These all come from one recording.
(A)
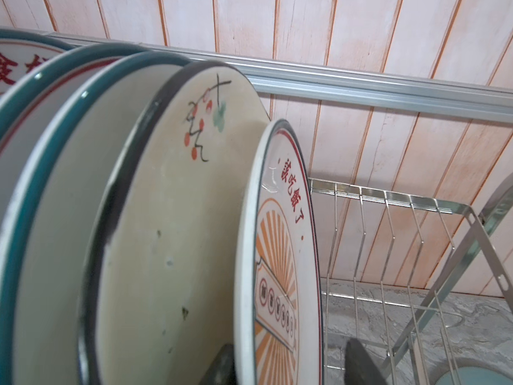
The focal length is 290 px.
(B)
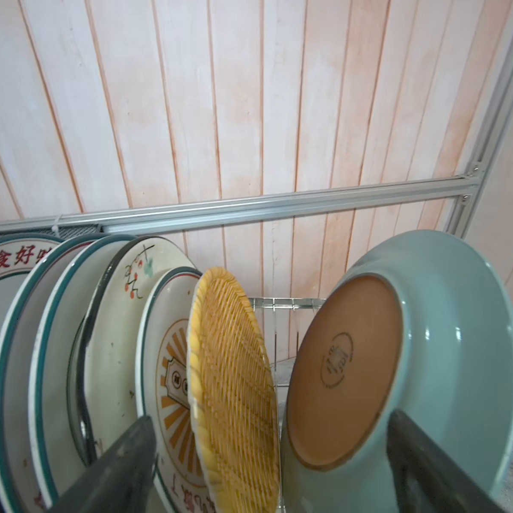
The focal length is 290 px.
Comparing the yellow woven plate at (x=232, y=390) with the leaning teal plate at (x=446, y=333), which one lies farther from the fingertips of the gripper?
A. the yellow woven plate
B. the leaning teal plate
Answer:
A
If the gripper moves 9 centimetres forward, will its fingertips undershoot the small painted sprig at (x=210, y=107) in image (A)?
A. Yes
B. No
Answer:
B
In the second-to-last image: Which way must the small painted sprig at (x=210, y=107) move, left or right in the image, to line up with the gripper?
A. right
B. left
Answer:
A
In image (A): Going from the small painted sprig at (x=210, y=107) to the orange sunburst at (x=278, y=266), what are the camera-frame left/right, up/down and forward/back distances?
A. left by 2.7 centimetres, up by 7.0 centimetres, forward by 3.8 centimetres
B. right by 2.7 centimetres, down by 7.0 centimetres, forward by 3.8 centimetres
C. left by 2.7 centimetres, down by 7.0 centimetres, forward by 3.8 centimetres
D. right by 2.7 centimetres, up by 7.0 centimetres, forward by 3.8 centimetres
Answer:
B
